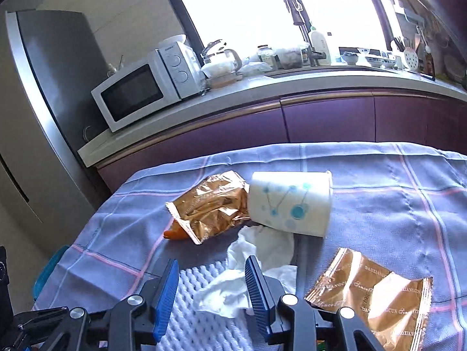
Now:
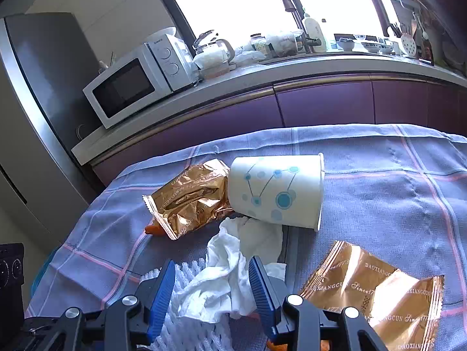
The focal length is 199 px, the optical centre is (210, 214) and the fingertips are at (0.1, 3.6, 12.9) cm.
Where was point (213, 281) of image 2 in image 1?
[232, 282]
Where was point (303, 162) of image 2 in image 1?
[314, 178]
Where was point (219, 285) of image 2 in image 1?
[237, 285]
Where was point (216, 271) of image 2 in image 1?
[234, 273]
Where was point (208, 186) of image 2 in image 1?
[227, 196]
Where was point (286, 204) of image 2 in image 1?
[300, 216]
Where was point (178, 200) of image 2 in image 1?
[199, 208]
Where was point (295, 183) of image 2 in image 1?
[308, 197]
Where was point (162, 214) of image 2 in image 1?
[184, 220]
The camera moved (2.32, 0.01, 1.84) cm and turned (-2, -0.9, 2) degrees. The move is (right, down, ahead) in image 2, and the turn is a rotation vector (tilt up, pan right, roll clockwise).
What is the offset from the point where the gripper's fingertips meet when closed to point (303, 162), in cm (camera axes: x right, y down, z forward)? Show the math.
Match in image 1: (314, 178)
Lens distortion: too large to triangulate
Depth by eye: about 14.2 cm
Right of the camera: about 7.3 cm
Down from the camera: about -4.1 cm
Offset = (right, down, depth) - fingertips = (7.3, -4.1, 14.2) - (0.1, 3.6, 12.9) = (7.2, -7.7, 1.3) cm
Is that point where the fingertips would close? no
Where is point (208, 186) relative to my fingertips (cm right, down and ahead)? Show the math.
Match in image 1: (227, 196)
Lens distortion: small
With the camera's turn undone = (227, 196) rotated by (2, 0.9, -2) degrees = (229, 188)
Shift in x = 229 - 208 = 21 px
Pixels from centre = 229 - 210 = 19 px
Depth = (focal length * move right - pixels from centre * move ahead) / shift = (199 * 2.32 - 19 * 1.84) / 21 = (461.68 - 34.96) / 21 = 426.72 / 21 = 20.3 cm
Right of the camera = (x - centre x) * depth / focal length = (208 - 210) * 20.3 / 199 = -0.2 cm
Down from the camera = (y - centre y) * depth / focal length = (186 - 214) * 20.3 / 199 = -2.9 cm
Offset = (right, down, depth) - fingertips = (-0.2, -2.9, 20.3) - (0.1, 3.6, 12.9) = (-0.3, -6.5, 7.4) cm
Is that point where the fingertips would close? no
